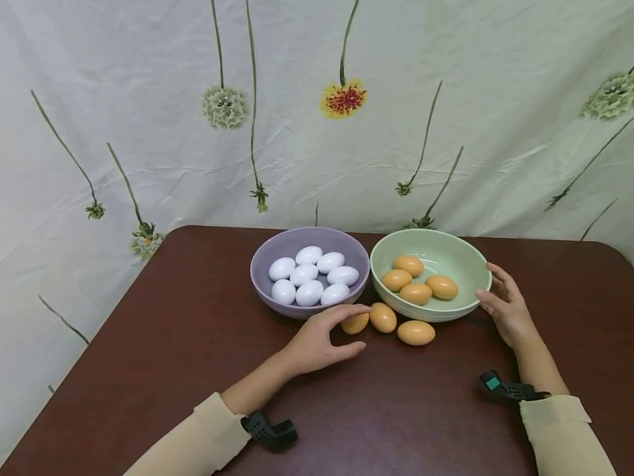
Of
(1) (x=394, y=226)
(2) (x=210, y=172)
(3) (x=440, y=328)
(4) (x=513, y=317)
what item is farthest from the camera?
(1) (x=394, y=226)

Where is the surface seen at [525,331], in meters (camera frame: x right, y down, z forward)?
(0.305, 0.153, 0.450)

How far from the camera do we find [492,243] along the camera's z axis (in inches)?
28.28

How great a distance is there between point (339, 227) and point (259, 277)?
248 mm

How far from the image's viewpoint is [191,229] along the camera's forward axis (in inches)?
30.39

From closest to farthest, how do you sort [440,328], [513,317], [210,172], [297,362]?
[297,362]
[513,317]
[440,328]
[210,172]

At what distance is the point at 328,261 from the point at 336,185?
6.85 inches

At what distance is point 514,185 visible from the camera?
0.595m

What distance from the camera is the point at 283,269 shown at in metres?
0.600

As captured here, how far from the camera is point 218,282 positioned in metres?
0.655

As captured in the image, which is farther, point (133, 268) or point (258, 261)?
point (133, 268)

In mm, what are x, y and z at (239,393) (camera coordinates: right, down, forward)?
(-94, 209, 393)

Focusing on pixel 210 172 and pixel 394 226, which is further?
pixel 394 226

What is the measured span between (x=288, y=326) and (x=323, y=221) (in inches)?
10.80

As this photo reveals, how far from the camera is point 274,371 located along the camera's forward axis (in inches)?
15.81

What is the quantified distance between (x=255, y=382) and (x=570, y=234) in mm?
721

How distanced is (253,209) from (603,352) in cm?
78.2

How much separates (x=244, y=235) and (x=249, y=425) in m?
0.467

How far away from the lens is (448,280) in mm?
566

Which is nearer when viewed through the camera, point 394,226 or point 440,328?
point 440,328

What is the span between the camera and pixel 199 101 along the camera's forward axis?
0.535 m

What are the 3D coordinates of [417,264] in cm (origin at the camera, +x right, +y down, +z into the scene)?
(19.3, 5.7, 60.3)

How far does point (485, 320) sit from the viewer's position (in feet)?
1.773
